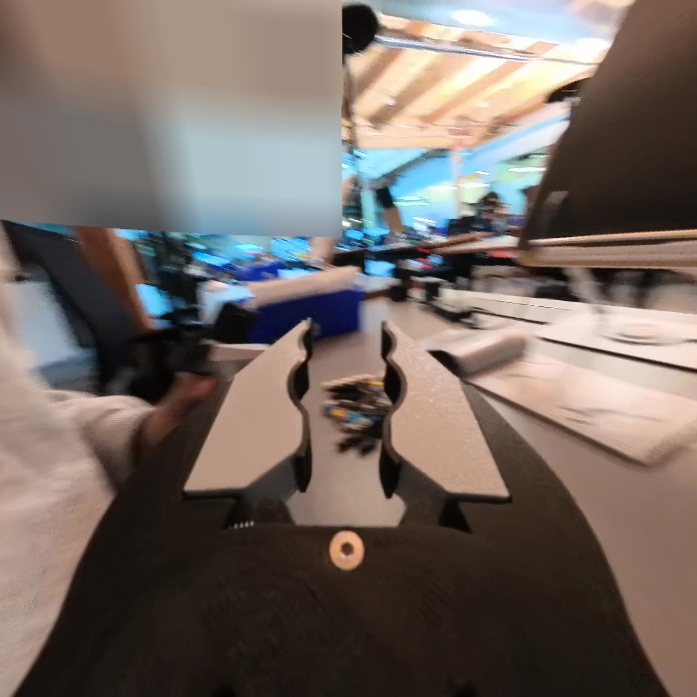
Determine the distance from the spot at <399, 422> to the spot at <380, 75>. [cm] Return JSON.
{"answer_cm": 581.7}

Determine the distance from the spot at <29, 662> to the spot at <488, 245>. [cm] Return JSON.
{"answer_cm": 241.1}

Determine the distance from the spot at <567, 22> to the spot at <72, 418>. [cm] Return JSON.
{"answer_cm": 467.9}

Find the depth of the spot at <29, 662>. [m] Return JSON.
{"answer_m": 0.128}

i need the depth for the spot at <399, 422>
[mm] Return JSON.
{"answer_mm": 79}

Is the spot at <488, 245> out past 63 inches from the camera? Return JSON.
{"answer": true}

